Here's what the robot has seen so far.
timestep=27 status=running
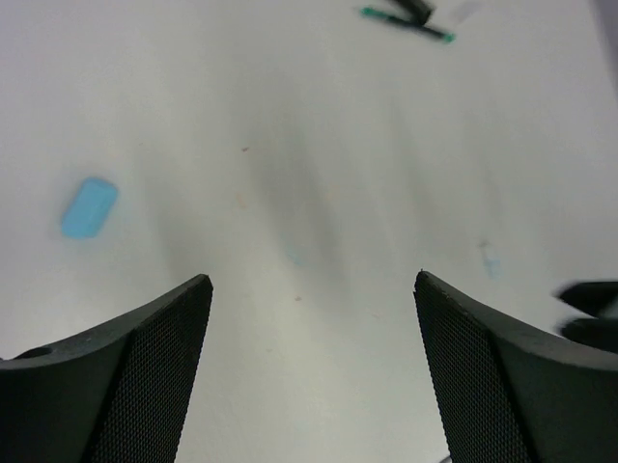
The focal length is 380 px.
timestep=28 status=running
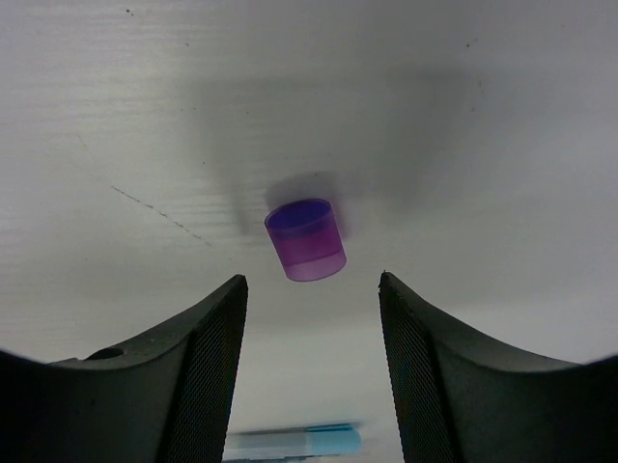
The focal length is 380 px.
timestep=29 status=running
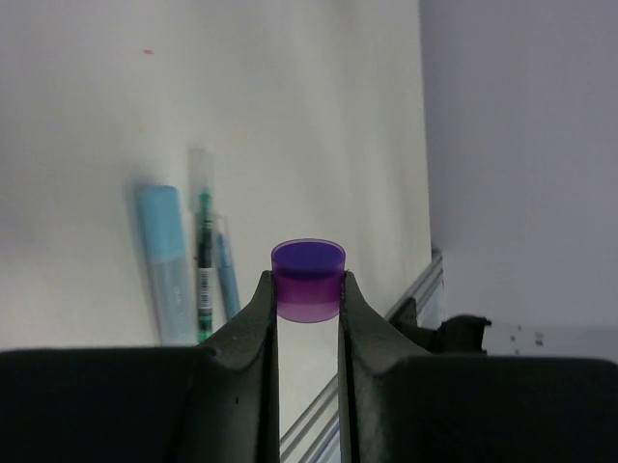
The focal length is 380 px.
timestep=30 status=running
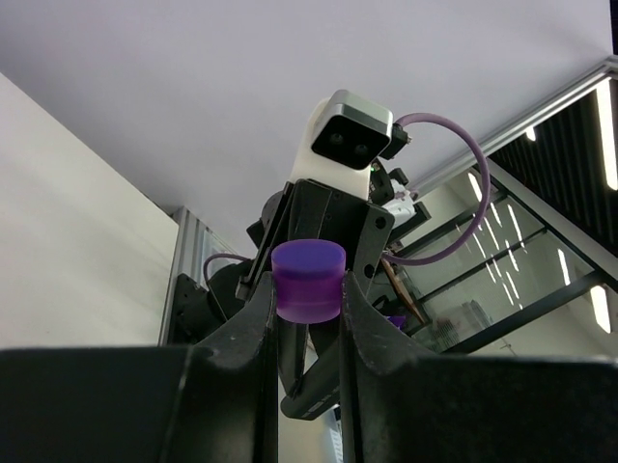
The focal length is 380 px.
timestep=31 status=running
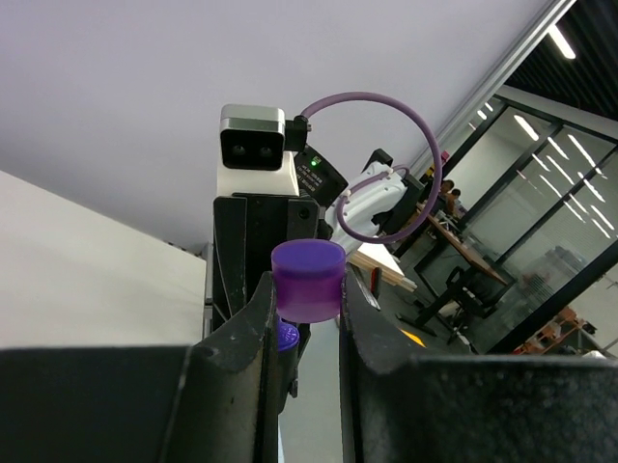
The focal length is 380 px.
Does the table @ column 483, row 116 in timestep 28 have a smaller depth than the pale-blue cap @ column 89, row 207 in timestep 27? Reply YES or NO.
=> YES
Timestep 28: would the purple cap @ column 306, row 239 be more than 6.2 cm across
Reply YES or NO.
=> NO
